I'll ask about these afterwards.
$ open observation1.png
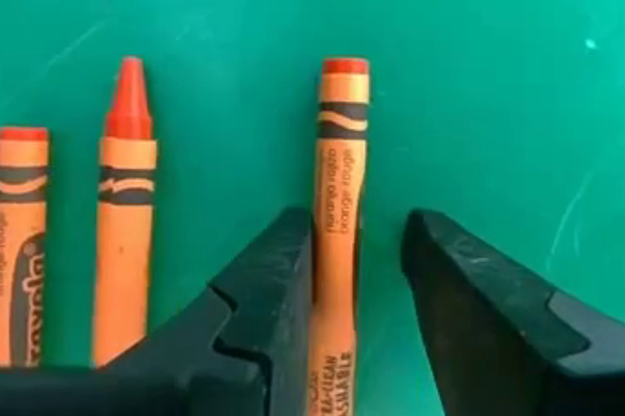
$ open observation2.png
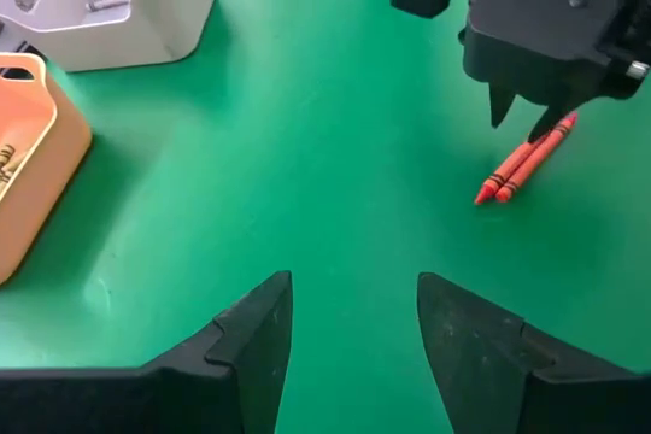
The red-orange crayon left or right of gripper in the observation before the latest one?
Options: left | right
left
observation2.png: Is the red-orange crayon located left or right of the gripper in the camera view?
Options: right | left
right
